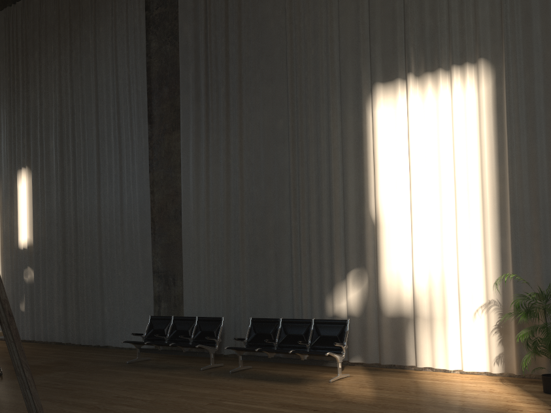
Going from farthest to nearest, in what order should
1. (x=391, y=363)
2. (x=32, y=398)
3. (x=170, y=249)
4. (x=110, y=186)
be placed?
(x=110, y=186) → (x=170, y=249) → (x=391, y=363) → (x=32, y=398)

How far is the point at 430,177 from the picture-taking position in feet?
28.1

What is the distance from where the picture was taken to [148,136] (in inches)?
478

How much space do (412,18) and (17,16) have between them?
10.8 metres

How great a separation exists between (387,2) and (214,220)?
4.70m

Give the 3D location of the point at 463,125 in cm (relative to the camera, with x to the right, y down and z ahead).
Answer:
(268, -113, 839)

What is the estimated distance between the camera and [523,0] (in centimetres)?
810

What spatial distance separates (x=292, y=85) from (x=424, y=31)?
2352mm

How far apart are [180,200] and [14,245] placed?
569cm

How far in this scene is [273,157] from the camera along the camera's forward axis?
10239 mm

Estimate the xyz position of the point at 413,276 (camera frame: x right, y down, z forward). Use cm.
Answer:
(205, 104, 849)

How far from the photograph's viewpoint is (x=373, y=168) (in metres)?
9.18

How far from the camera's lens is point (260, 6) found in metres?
10.7

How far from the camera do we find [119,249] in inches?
486

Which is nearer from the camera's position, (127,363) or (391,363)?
(391,363)

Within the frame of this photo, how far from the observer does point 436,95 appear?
8.66 metres

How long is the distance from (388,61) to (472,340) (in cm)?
439

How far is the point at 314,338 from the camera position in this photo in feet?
27.8

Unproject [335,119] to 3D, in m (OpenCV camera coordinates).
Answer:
(0.98, -1.41, 9.61)

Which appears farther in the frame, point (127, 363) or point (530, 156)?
point (127, 363)

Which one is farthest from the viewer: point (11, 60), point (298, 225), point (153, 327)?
point (11, 60)

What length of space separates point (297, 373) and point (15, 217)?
957 cm
